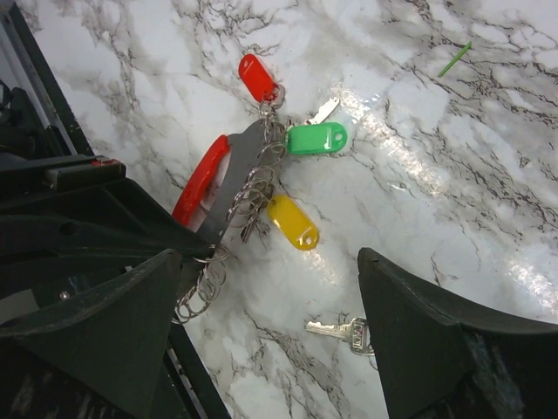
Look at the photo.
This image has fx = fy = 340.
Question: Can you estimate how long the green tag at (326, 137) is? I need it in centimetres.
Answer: 4.4 centimetres.

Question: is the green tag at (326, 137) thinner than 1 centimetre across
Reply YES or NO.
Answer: NO.

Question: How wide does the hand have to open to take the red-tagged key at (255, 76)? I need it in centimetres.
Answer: 2.2 centimetres.

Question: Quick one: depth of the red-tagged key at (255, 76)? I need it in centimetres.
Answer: 28.1 centimetres.

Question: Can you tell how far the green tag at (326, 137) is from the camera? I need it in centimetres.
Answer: 24.9 centimetres.

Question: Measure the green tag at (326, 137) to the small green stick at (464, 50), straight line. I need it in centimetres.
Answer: 10.5 centimetres.

